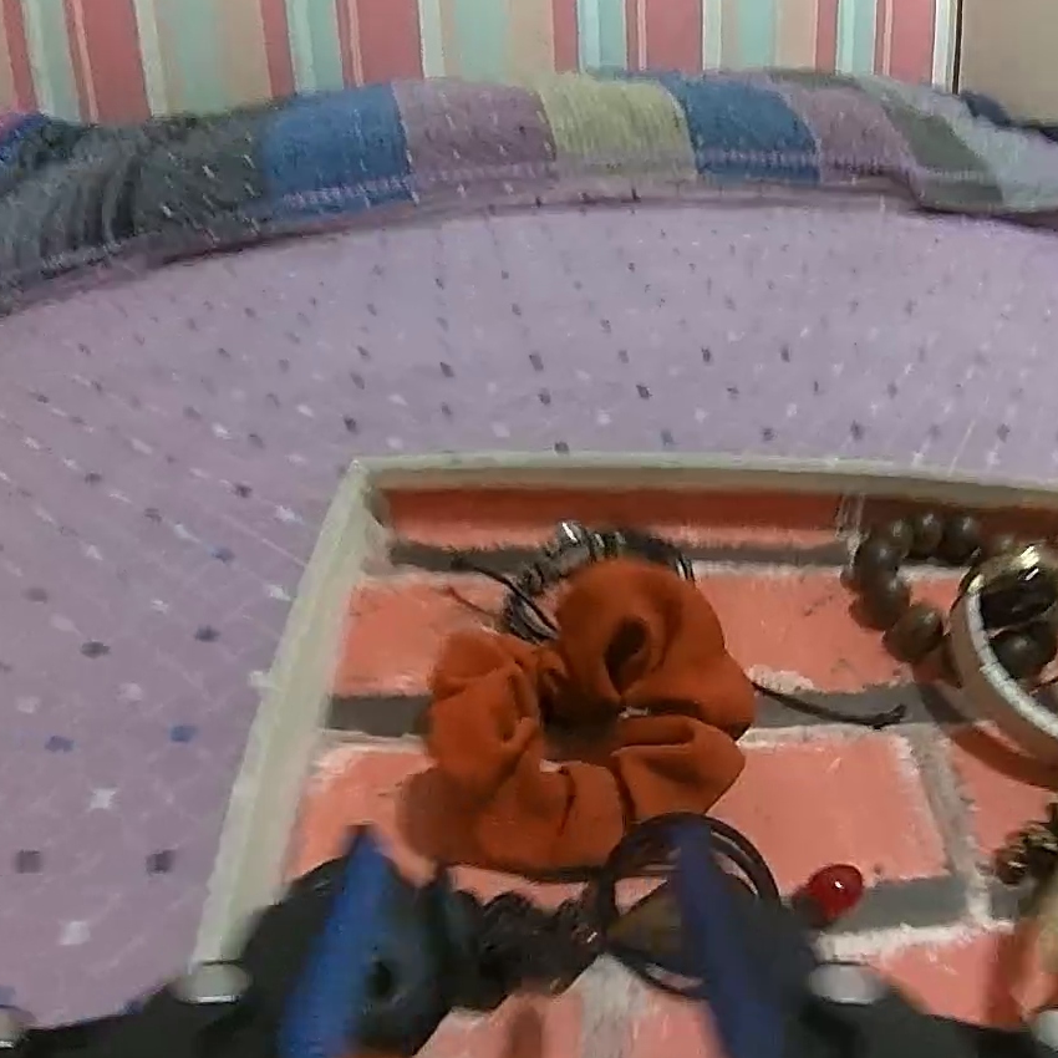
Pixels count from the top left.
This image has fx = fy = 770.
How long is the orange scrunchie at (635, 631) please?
11 cm.

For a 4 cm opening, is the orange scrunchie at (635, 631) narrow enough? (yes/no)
No.

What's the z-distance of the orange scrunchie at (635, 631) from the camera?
21 cm.

